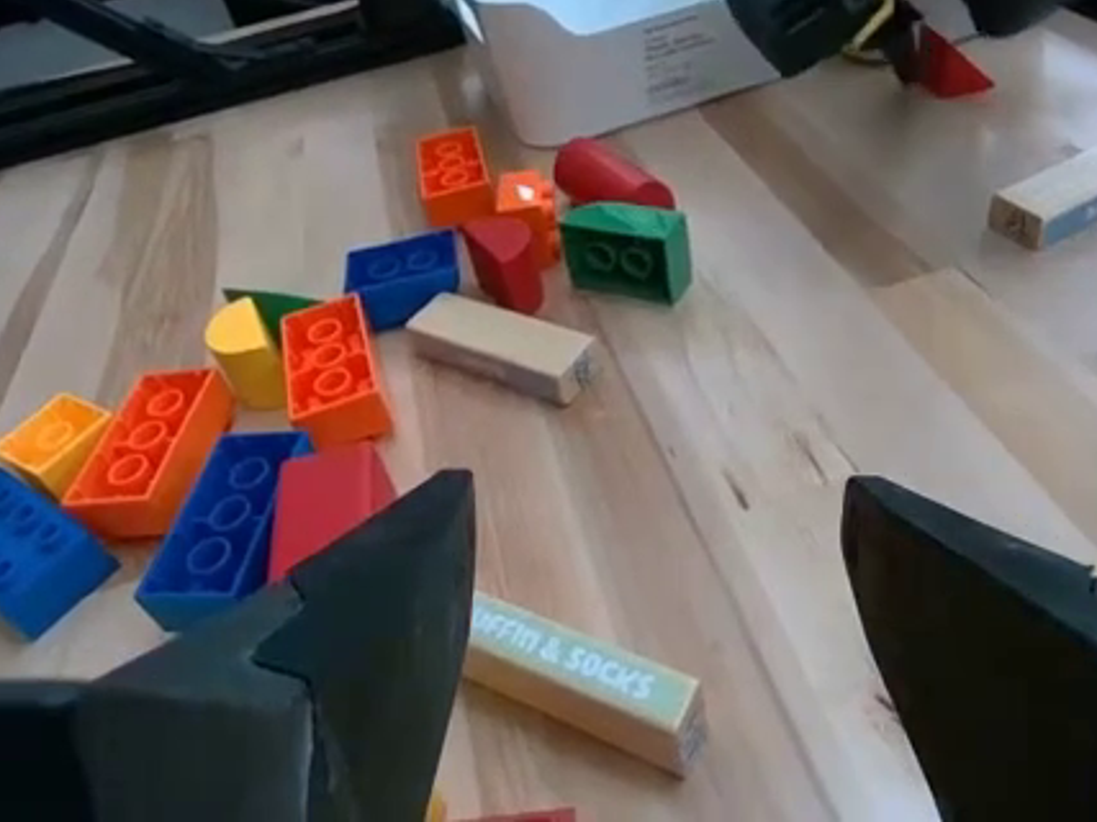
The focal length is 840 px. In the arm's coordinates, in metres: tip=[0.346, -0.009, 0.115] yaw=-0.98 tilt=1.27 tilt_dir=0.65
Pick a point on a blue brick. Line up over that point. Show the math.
Blue brick: at (19, 550)
Going straight down, the gripper lands: below the picture
Offset right in the picture ≈ -0.210 m
Offset up in the picture ≈ 0.095 m
Picture right, in the arm's axes = (cos(yaw), sin(yaw)) = (cos(-0.98), sin(-0.98)) = (0.557, -0.830)
Picture up, in the arm's axes = (-sin(yaw), cos(yaw)) = (0.830, 0.557)
Move = offset right × picture right + offset up × picture up = -0.210 × (0.557, -0.830) + 0.095 × (0.830, 0.557) = (-0.038, 0.227) m
New position = tip + move = (0.346, -0.009) + (-0.038, 0.227) = (0.308, 0.218) m
Distance to move = √((-0.038)² + 0.227²) = 0.230 m
Lined up to begin with (within 0.02 m)? 0.230 ≥ 0.02, so no
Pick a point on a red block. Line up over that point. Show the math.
Red block: at (332, 484)
Going straight down, the gripper lands: below the picture
Offset right in the picture ≈ -0.102 m
Offset up in the picture ≈ 0.098 m
Picture right, in the arm's axes = (cos(yaw), sin(yaw)) = (cos(-0.98), sin(-0.98)) = (0.557, -0.830)
Picture up, in the arm's axes = (-sin(yaw), cos(yaw)) = (0.830, 0.557)
Move = offset right × picture right + offset up × picture up = -0.102 × (0.557, -0.830) + 0.098 × (0.830, 0.557) = (0.025, 0.139) m
New position = tip + move = (0.346, -0.009) + (0.025, 0.139) = (0.371, 0.130) m
Distance to move = √(0.025² + 0.139²) = 0.141 m
Lined up to begin with (within 0.02 m)? 0.141 ≥ 0.02, so no
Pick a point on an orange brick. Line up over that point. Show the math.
Orange brick: at (173, 419)
Going straight down, the gripper lands: below the picture
Offset right in the picture ≈ -0.178 m
Offset up in the picture ≈ 0.148 m
Picture right, in the arm's axes = (cos(yaw), sin(yaw)) = (cos(-0.98), sin(-0.98)) = (0.557, -0.830)
Picture up, in the arm's axes = (-sin(yaw), cos(yaw)) = (0.830, 0.557)
Move = offset right × picture right + offset up × picture up = -0.178 × (0.557, -0.830) + 0.148 × (0.830, 0.557) = (0.024, 0.230) m
New position = tip + move = (0.346, -0.009) + (0.024, 0.230) = (0.370, 0.221) m
Distance to move = √(0.024² + 0.230²) = 0.231 m
Lined up to begin with (within 0.02 m)? 0.231 ≥ 0.02, so no
